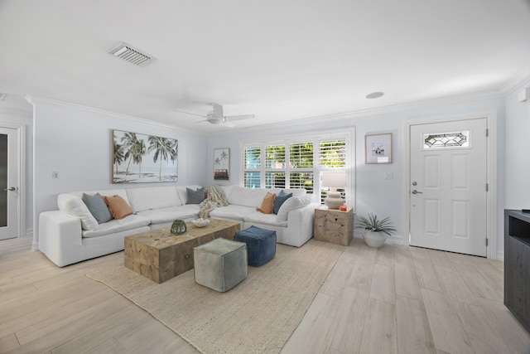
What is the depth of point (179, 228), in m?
2.753
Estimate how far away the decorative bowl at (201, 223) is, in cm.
305.7
